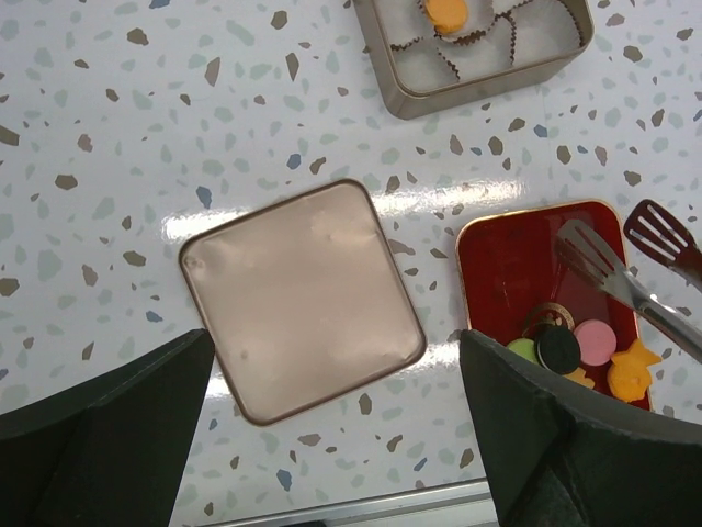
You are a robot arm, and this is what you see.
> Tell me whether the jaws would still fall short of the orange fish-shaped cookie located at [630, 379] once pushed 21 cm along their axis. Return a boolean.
False
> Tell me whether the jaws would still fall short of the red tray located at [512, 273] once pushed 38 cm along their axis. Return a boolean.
False
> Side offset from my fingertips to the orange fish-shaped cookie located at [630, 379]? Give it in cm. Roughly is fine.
Estimate: 27 cm right.
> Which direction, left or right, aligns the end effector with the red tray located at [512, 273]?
Going by the photo, right.
